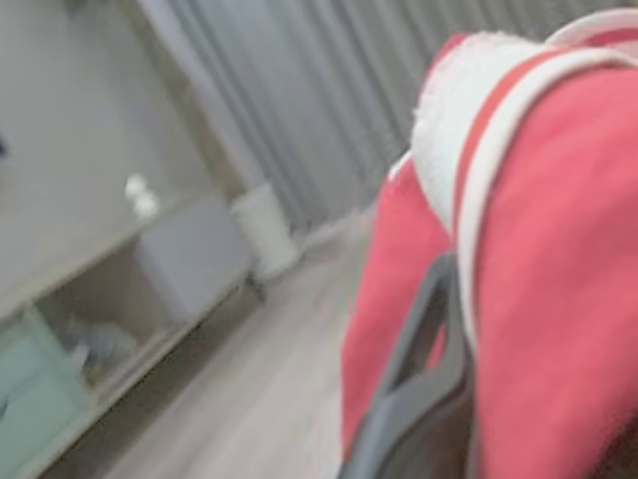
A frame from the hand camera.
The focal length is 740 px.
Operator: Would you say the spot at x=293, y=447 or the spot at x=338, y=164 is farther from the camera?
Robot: The spot at x=338, y=164
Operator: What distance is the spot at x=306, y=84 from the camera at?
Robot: 12.3 feet
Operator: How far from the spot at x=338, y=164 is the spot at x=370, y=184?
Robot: 0.8 feet
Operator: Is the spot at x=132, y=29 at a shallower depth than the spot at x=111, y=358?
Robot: No
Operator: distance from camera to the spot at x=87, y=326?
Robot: 8.2 feet
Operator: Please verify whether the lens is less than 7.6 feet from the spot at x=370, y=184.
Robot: No
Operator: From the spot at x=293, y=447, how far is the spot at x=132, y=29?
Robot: 6.8 feet
